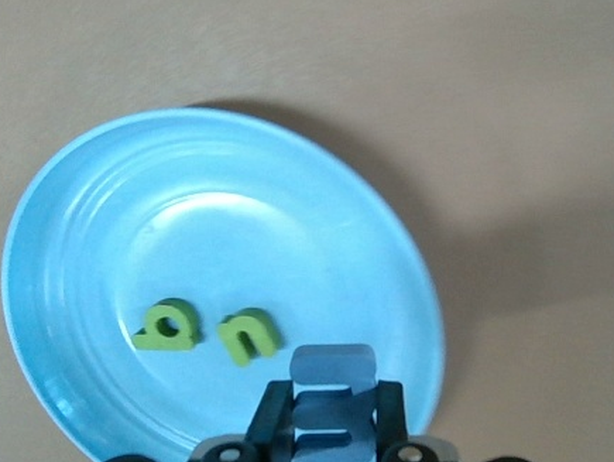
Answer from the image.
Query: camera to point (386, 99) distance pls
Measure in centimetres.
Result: 21.8 cm
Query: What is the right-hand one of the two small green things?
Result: A green letter n
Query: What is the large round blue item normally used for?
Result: Serving food
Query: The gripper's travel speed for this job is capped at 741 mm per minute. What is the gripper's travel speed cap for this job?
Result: The travel speed is capped at 741 mm per minute.
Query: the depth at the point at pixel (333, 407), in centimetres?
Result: 15.2 cm
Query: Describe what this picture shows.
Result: A blue plate holding two green letters sits on a brownish surface, with a gripper and a blue-grey slotted piece at the bottom edge.
